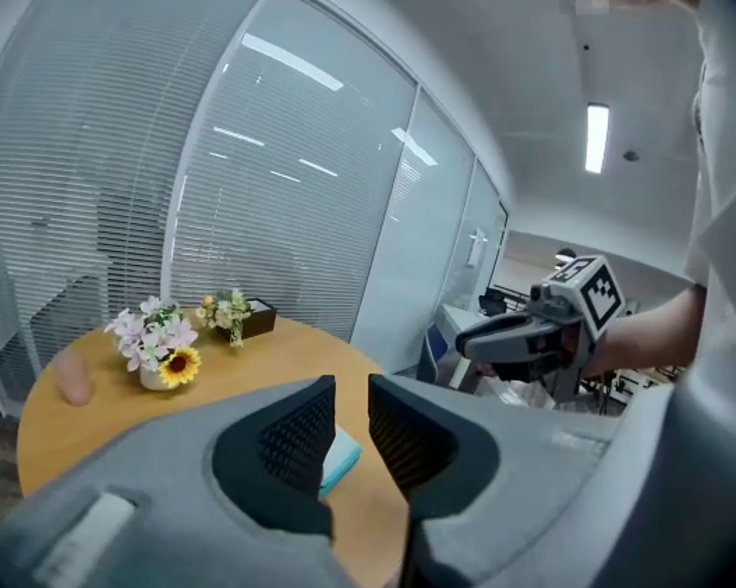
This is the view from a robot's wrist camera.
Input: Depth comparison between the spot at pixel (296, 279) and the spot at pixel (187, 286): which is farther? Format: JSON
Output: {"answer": "spot at pixel (296, 279)"}
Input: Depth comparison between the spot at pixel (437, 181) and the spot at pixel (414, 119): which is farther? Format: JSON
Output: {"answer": "spot at pixel (437, 181)"}
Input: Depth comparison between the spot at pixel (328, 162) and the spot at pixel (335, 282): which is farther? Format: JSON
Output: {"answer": "spot at pixel (335, 282)"}
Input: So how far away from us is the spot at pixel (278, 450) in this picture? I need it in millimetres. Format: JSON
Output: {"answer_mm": 69}
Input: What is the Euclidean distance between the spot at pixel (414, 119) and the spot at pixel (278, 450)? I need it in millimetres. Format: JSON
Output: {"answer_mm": 1774}
